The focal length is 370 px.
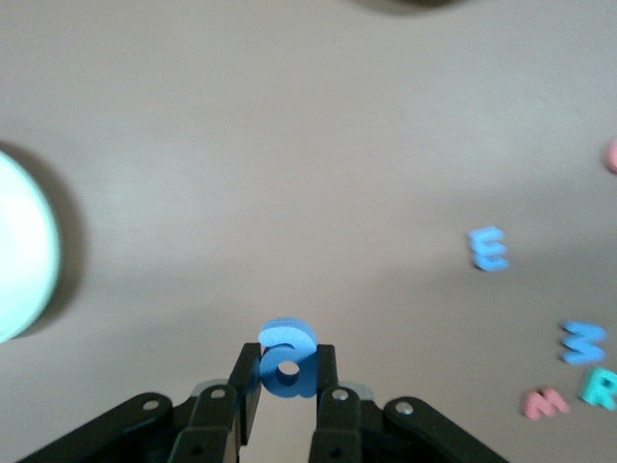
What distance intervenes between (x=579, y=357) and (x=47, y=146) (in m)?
0.532

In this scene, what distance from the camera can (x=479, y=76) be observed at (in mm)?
322

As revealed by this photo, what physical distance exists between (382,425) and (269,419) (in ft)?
0.968

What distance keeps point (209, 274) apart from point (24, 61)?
25.8 cm

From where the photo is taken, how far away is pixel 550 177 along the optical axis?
1.077 feet

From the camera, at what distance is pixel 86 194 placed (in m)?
0.352

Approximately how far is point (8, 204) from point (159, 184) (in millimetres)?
147

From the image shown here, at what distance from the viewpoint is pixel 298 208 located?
343 mm

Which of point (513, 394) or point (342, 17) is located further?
point (513, 394)

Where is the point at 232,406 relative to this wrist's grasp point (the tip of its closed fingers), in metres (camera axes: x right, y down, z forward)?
(-0.013, -0.011, -0.053)

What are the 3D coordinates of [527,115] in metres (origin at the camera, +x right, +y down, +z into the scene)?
(0.189, -0.105, 0.323)

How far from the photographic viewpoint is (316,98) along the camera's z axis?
1.086ft

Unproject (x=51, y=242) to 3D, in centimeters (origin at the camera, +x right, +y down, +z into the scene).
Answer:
(-23.3, 0.6, 33.2)

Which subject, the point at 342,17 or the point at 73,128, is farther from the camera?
the point at 73,128

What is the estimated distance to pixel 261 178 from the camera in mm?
342

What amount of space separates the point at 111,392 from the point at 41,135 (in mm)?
259

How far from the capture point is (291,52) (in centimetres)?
32.7

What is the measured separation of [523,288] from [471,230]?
2.90 inches

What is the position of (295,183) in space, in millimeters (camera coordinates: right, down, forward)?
(-15, -47, 341)

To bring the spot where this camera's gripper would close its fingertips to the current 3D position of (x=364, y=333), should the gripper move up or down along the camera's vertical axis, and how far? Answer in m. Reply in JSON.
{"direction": "down", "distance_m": 0.030}

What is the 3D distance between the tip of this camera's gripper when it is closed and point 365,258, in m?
0.195

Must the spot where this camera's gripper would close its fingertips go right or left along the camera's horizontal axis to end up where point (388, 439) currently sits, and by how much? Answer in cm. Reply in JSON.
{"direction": "right", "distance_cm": 3.2}

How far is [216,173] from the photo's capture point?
0.343 m

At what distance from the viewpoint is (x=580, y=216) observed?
33.1 centimetres

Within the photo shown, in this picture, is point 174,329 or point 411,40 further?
point 174,329
